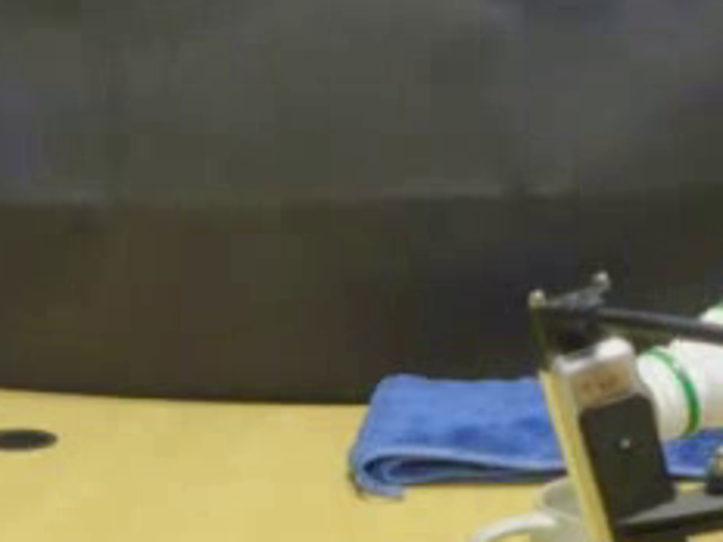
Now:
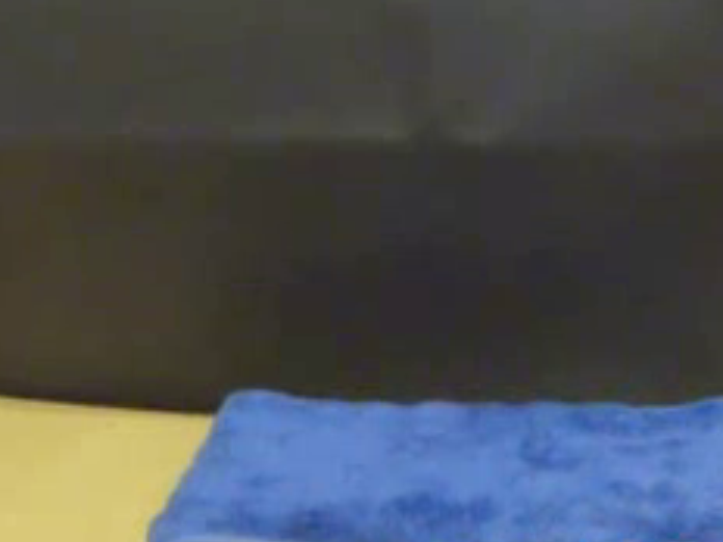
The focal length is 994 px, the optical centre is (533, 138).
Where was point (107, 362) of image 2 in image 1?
[283, 369]
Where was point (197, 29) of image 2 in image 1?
[351, 120]
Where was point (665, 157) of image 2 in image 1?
[685, 196]
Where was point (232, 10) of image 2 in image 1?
[375, 106]
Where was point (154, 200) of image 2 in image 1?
[323, 242]
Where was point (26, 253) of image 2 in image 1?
[225, 285]
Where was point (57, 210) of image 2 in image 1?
[250, 252]
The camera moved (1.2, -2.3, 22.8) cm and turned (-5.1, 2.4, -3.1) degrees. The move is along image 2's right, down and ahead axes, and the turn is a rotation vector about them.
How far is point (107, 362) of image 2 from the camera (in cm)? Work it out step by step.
Same point in image 1: (283, 369)
Lens distortion: too large to triangulate
Depth: about 52.6 cm
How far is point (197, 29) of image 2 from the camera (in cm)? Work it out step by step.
Same point in image 1: (351, 120)
Lens distortion: too large to triangulate
Depth: about 50.7 cm
